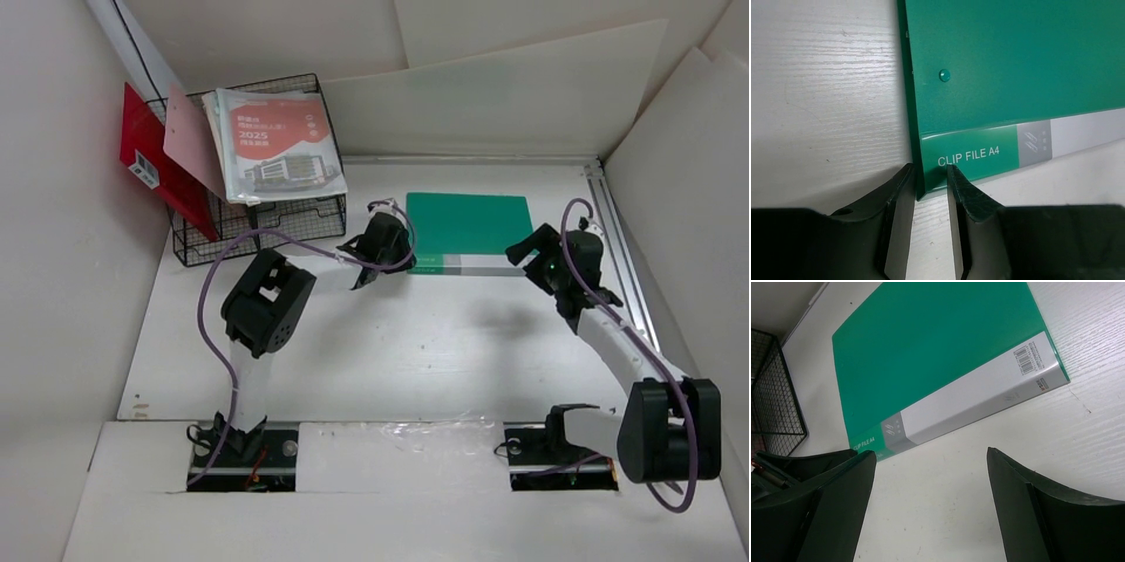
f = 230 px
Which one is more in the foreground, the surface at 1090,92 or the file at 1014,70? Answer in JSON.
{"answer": "file at 1014,70"}
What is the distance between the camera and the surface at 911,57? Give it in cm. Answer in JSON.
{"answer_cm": 13.8}
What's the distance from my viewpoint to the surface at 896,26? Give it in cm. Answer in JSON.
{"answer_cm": 14.4}
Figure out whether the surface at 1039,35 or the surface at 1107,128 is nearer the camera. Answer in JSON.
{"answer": "surface at 1039,35"}
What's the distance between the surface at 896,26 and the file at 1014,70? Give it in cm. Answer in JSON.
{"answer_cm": 9.2}
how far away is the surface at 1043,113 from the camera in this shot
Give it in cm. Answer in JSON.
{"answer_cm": 19.3}
